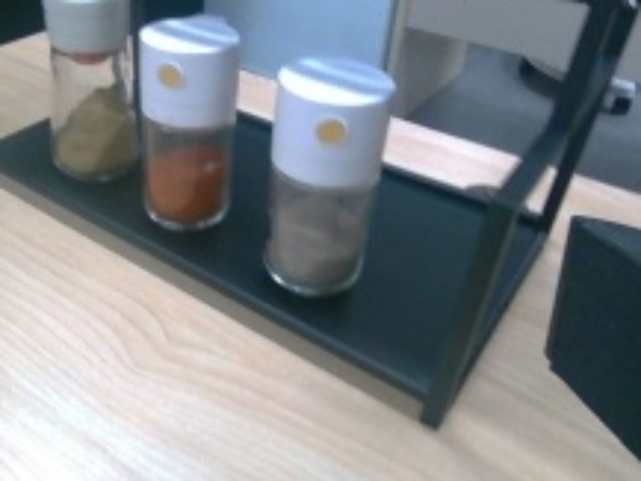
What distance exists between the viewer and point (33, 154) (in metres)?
0.491

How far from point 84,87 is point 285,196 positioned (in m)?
0.184

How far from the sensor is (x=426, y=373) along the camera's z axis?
1.146 ft

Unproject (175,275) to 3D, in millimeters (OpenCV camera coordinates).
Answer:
(-93, 23, 404)

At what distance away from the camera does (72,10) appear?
0.392m

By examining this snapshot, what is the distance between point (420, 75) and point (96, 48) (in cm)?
194.6

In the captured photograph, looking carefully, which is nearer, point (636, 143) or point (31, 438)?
point (31, 438)

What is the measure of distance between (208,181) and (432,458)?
8.08 inches

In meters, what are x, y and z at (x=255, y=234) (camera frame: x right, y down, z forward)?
(-0.045, -0.004, 0.432)

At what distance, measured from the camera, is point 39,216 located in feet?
1.457

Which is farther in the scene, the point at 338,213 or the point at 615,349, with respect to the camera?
the point at 338,213

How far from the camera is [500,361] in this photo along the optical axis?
0.375 metres

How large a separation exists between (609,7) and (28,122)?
490 millimetres

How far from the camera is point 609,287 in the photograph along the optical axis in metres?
0.094

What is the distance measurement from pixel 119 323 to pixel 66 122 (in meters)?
0.166

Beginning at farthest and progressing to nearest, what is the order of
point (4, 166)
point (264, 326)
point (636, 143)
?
point (636, 143) → point (4, 166) → point (264, 326)

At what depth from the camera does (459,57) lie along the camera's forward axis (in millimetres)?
2555

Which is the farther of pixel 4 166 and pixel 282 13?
pixel 282 13

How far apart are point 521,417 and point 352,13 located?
5.702 ft

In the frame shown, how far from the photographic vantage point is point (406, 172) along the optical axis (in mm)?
509

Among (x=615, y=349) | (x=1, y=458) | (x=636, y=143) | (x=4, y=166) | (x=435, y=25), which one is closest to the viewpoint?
(x=615, y=349)

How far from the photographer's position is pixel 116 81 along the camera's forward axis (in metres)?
0.434

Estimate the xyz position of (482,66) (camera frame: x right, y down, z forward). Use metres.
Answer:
(0.658, -0.725, 2.767)
